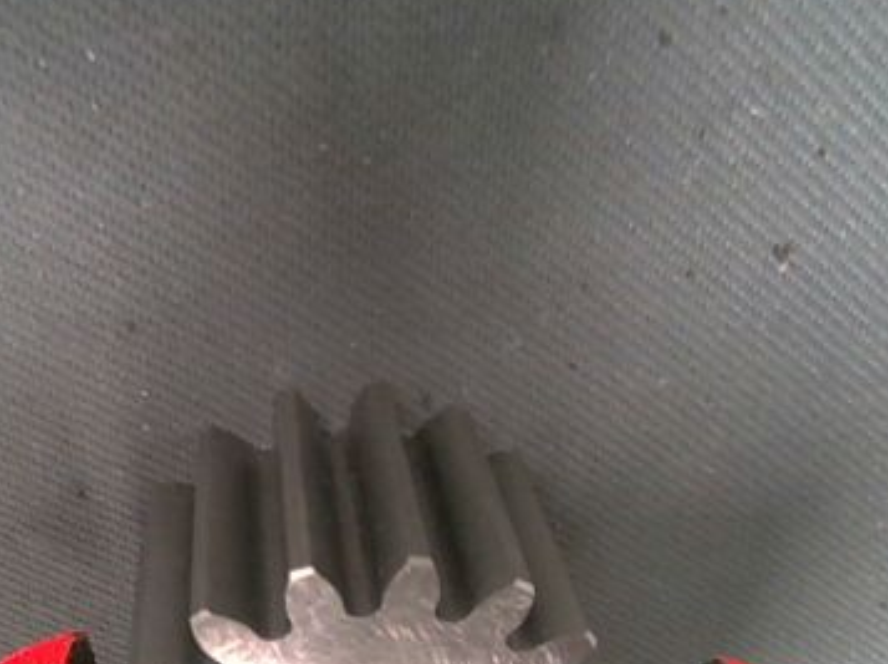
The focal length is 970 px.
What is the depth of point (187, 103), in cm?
7.4
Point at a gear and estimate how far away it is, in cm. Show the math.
Location: (366, 640)
Opposite edges: (135, 631), (588, 631)
Apparent span = 588 − 135 = 453 px
Real span ≈ 3.7 cm
Distance from the camera = focal length × real span / apparent span = 970 × 3.7 / 453 = 7.9 cm
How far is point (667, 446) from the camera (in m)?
0.10
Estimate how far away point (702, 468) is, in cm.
9.8
